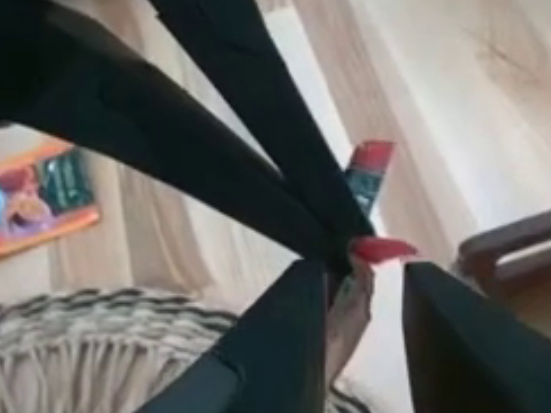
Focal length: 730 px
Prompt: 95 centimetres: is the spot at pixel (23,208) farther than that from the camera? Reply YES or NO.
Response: NO.

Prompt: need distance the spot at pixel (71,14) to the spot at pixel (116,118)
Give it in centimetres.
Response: 2.1

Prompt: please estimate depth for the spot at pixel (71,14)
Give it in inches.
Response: 4.9

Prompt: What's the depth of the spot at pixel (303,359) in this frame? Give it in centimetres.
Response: 7.6

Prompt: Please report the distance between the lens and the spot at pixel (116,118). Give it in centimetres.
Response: 11.9

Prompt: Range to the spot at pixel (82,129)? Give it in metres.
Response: 0.120

